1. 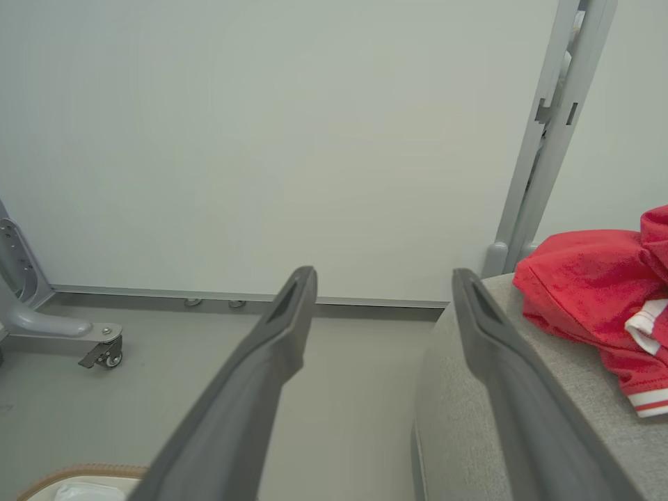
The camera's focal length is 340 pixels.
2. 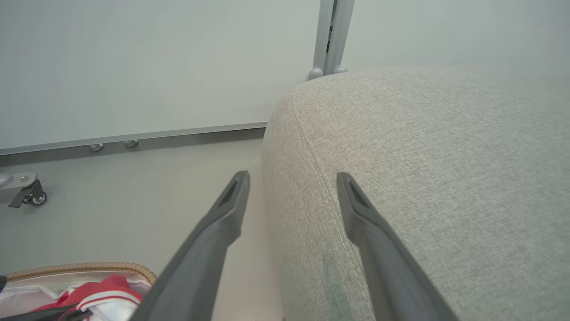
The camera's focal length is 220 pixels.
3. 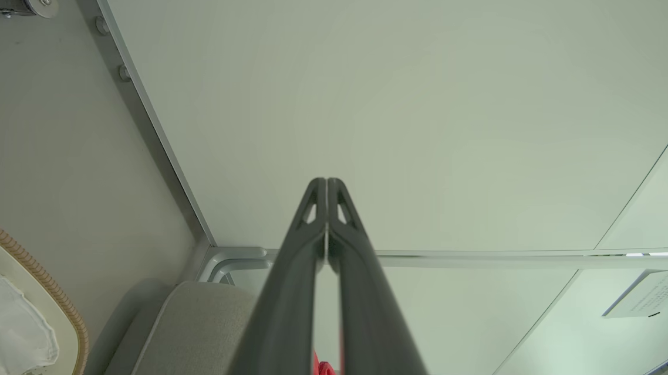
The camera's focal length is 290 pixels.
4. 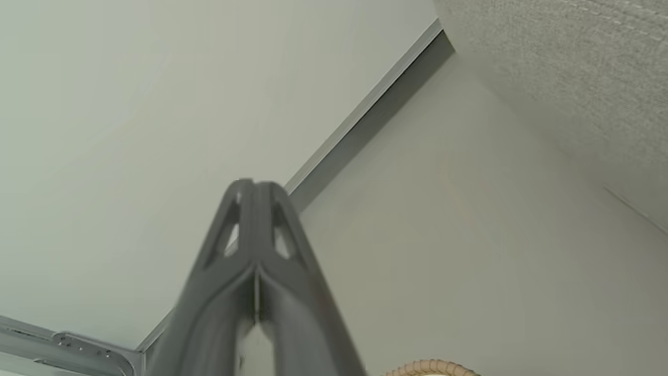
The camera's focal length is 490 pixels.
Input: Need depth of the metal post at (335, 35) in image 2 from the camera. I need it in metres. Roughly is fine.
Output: Somewhere near 0.53 m.
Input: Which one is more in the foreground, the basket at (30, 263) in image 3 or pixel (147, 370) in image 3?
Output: The nearer one is the basket at (30, 263) in image 3.
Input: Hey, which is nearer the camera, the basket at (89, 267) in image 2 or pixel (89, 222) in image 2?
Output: The basket at (89, 267) in image 2, by the look of it.
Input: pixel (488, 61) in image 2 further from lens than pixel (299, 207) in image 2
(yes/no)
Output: yes
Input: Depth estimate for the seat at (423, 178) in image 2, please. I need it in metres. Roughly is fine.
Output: Around 0.17 m.
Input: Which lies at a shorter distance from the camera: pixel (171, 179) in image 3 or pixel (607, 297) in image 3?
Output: Pixel (171, 179) in image 3 is nearer the lens.
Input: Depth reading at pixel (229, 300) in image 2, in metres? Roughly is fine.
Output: About 0.41 m.
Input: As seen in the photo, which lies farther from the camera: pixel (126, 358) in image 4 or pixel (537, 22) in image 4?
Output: Pixel (126, 358) in image 4, by depth.
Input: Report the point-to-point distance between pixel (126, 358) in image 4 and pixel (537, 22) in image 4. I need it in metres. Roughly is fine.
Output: About 0.92 m.
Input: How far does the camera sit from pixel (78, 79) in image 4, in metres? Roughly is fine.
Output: Roughly 0.58 m from the viewpoint.
